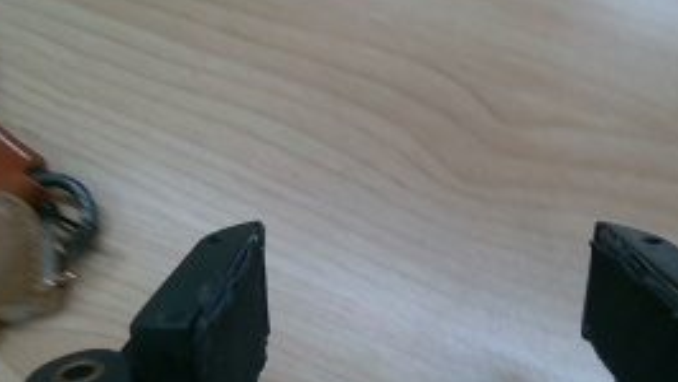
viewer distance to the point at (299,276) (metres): 0.154
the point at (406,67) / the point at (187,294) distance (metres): 0.133
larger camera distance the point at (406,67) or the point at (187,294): point at (406,67)
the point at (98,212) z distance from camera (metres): 0.172
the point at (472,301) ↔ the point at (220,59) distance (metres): 0.120
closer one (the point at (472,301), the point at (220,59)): point at (472,301)
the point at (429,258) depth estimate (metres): 0.152
